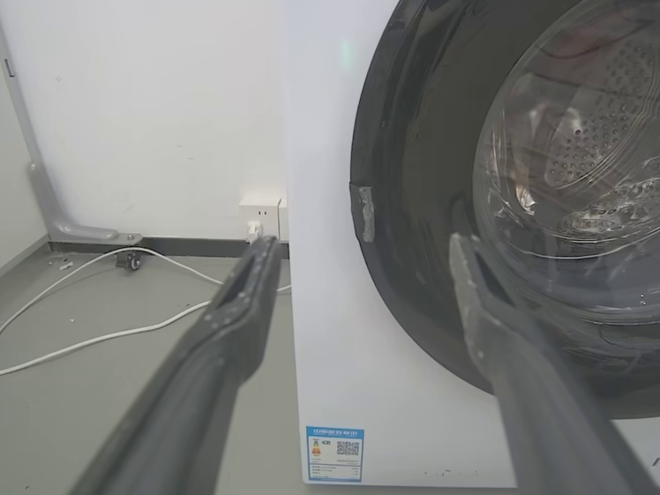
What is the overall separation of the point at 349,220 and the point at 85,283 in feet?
3.127

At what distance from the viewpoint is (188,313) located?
992 mm

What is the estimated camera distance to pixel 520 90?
0.317 metres

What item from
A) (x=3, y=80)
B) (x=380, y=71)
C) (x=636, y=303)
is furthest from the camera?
(x=3, y=80)

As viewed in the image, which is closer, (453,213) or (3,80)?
(453,213)

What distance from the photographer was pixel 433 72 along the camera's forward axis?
28.1 cm

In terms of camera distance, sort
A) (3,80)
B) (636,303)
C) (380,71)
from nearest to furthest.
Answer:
(380,71) → (636,303) → (3,80)

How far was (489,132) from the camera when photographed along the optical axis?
1.066ft

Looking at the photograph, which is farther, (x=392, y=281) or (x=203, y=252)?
(x=203, y=252)

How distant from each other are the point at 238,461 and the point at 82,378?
14.40 inches

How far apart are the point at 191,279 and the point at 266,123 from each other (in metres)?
0.426

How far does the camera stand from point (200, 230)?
45.42 inches

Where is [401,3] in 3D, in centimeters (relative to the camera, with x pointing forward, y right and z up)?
(26.0, 4.5, 15.5)

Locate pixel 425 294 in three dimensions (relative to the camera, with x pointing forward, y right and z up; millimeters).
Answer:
(370, 83, -40)

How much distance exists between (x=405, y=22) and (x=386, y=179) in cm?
10.9

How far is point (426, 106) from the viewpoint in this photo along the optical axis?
295 mm

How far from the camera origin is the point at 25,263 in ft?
3.890

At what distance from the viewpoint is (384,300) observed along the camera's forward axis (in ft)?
1.227

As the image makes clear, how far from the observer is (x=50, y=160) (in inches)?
41.62

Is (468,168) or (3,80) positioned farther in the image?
(3,80)

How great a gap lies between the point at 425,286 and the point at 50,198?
1050 mm

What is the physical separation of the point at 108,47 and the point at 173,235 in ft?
1.523

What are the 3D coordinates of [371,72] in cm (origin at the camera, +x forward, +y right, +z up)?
(28.3, 2.8, 11.8)
